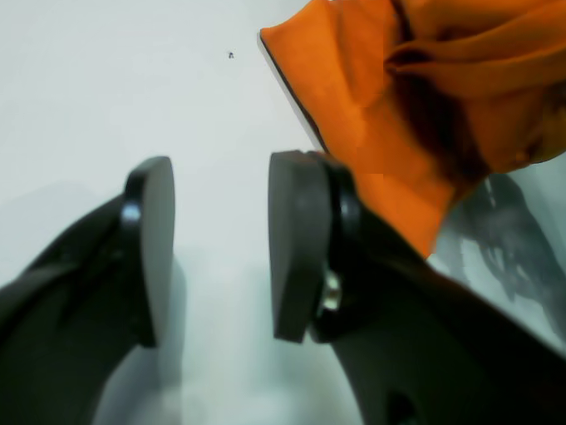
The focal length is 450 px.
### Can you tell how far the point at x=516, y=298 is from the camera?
35.7 centimetres.

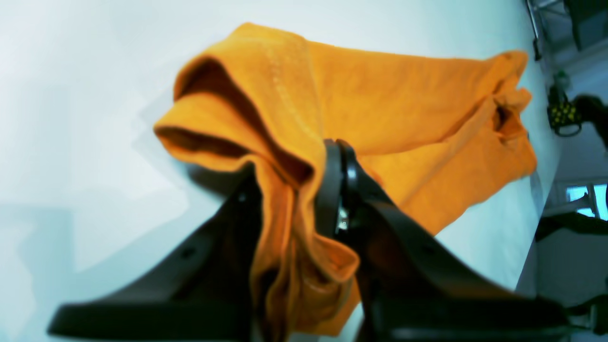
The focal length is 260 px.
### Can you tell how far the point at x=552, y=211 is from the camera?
113.5 centimetres.

